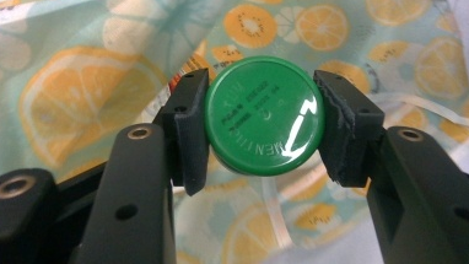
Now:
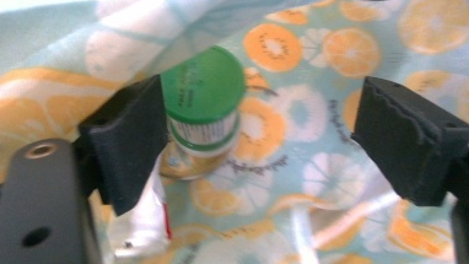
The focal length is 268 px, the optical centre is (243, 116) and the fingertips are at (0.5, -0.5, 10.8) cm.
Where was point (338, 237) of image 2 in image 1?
[307, 190]
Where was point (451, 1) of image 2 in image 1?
out of view
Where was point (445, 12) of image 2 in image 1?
out of view
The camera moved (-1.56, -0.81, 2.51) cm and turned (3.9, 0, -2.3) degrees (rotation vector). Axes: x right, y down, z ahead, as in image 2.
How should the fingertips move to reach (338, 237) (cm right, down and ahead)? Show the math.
In image 1: (307, 190)
Lens distortion: small
Corrected for the turn = (307, 190) rotated by (-3.9, 0, 2.3) degrees = (305, 213)
Disparity in x = 305 − 338 = -33 px
Pixels from centre = 305 − 243 = 62 px
Depth = (focal length × move right − pixels from centre × move ahead) / disparity = (268 × (-1.56) − 62 × 2.51) / (-33) = (-418.08 − 155.62) / (-33) = -573.7 / (-33) = 17.4 cm
Right of the camera = (x − centre x) × depth / focal length = (338 − 243) × 17.4 / 268 = 6.2 cm
Down from the camera = (y − centre y) × depth / focal length = (237 − 116) × 17.4 / 268 = 7.9 cm
From the fingertips = (right, down, depth) − fingertips = (6.2, 7.9, 17.4) − (0.5, -0.5, 10.8) = (5.7, 8.4, 6.6) cm
Between the fingers? no
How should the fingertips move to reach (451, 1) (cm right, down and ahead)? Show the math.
In image 1: out of view, so can't triangulate
Depth ≈ 20.3 cm
Right of the camera ≈ 16.0 cm
Down from the camera ≈ -8.8 cm
From the fingertips = (right, down, depth) − fingertips = (16.0, -8.8, 20.3) − (0.5, -0.5, 10.8) = (15.5, -8.3, 9.5) cm
Between the fingers? no
